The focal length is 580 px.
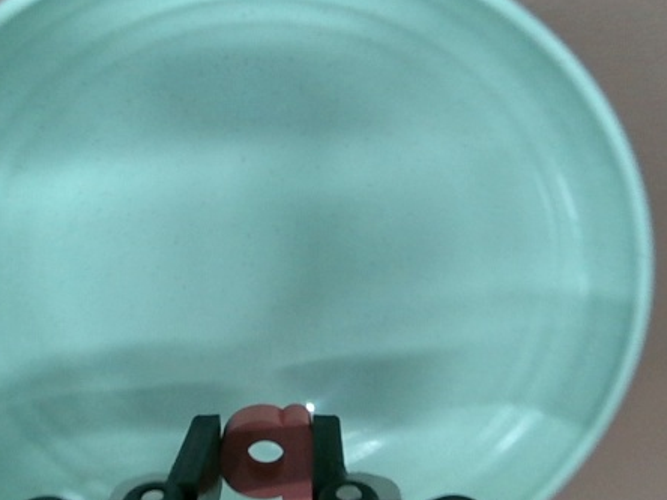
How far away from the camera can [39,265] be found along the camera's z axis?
0.492 ft

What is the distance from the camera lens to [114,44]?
4.96 inches

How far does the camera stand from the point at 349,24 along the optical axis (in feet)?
0.433

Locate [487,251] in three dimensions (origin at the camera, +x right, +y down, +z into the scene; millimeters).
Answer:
(43, 0, 165)

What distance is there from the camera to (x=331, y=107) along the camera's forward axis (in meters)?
0.144

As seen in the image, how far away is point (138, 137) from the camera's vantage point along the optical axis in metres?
0.141

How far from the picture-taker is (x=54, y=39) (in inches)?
4.71

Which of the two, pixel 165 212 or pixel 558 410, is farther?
pixel 558 410

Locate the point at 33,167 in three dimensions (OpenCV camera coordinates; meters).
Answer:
(-0.074, -0.020, 0.139)

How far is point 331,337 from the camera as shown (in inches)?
6.71

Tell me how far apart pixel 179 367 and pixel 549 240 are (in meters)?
0.110

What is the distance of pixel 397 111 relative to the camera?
5.77 inches

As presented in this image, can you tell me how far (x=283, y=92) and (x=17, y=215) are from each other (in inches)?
2.93

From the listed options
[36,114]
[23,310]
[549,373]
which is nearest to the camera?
[36,114]

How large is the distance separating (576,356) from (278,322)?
85 mm

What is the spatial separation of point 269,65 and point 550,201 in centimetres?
8.1

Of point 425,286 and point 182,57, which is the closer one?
point 182,57
